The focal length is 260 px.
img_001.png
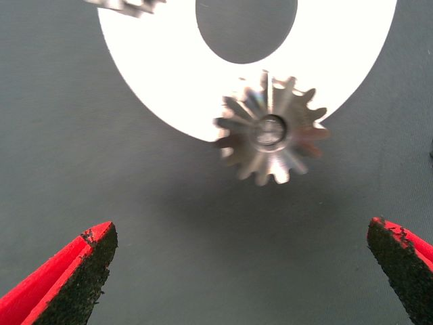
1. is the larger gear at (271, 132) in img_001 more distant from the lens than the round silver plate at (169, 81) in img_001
No.
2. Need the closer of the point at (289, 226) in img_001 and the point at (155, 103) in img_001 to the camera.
The point at (155, 103) in img_001.
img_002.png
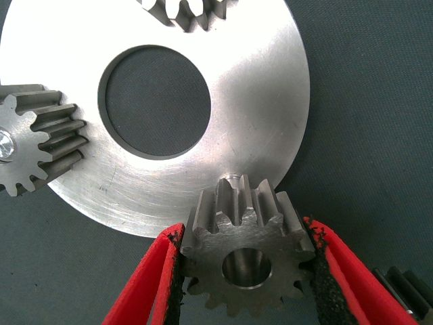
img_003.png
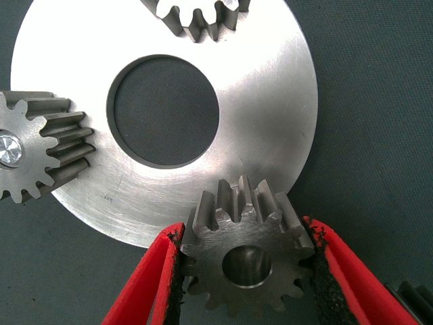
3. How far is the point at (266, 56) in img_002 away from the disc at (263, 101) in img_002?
Approx. 18 millimetres.
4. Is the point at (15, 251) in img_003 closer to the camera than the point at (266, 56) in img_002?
No.
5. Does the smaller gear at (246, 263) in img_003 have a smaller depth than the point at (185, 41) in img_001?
Yes.
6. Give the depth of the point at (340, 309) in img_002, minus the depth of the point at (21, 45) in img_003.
-43 millimetres.
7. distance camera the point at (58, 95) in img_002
Approx. 110 millimetres.
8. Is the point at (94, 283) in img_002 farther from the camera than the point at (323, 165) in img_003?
Yes.
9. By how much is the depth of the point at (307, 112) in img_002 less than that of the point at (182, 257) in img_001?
67 millimetres.
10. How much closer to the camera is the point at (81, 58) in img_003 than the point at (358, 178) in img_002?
25 millimetres.
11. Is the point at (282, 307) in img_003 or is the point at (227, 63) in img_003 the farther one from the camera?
The point at (227, 63) in img_003.
